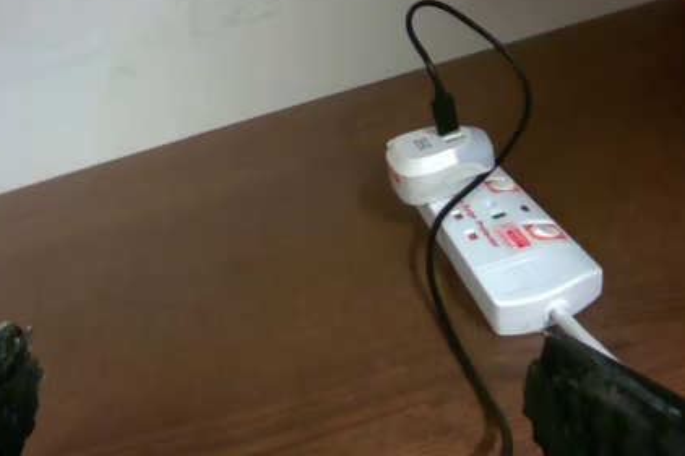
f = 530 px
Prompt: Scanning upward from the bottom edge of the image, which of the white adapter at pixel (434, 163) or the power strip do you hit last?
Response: the white adapter

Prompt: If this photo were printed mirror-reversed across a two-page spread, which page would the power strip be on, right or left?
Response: left

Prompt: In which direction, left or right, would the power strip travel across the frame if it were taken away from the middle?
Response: right

